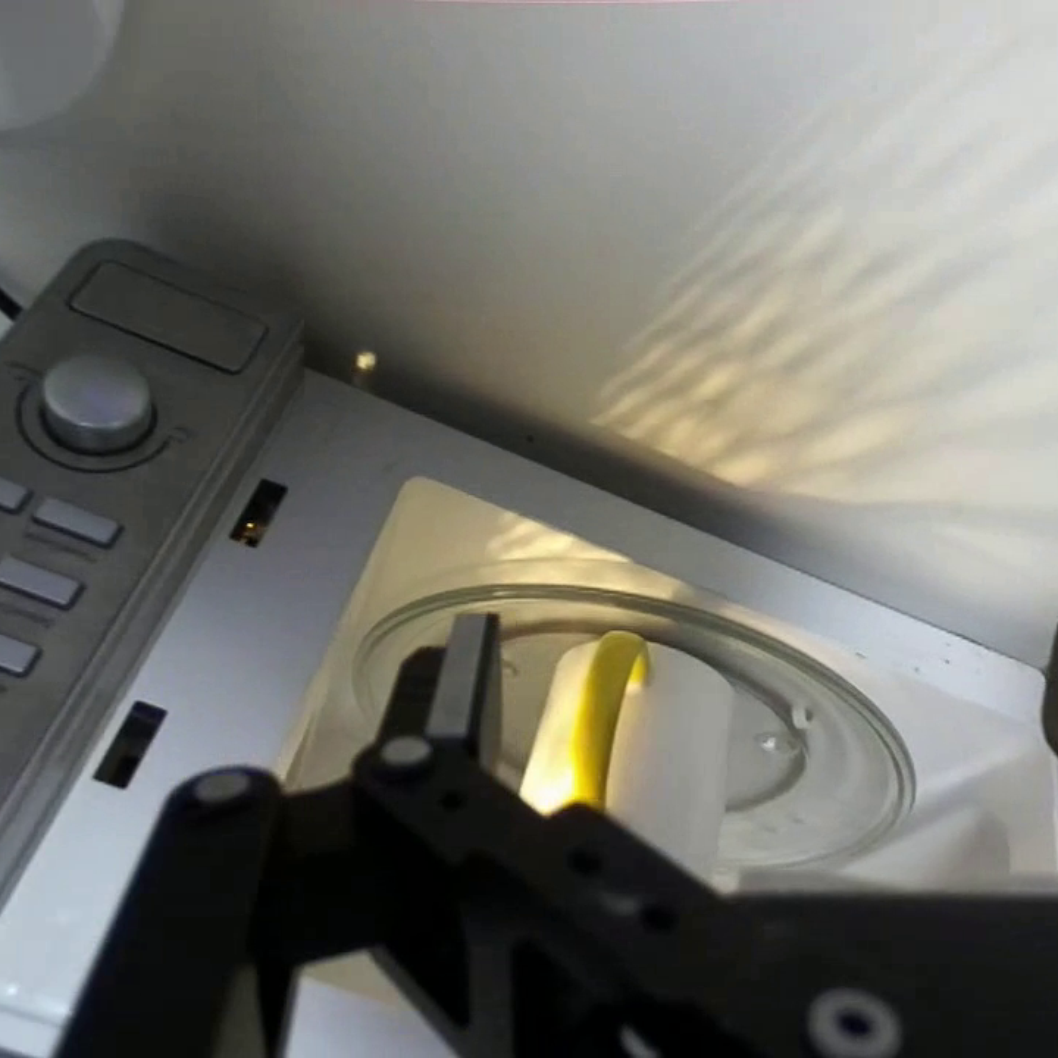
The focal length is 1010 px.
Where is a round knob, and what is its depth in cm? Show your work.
Pixel: (99, 409)
Opposite edges: (97, 356), (97, 454)
Apparent span = 454 - 356 = 98 px
Actual span ~ 3.1 cm
Distance = focal length * actual span / apparent span = 1010 * 3.1 / 98 = 31.9 cm
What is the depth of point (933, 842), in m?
0.462
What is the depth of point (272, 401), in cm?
35.1
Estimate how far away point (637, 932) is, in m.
0.082
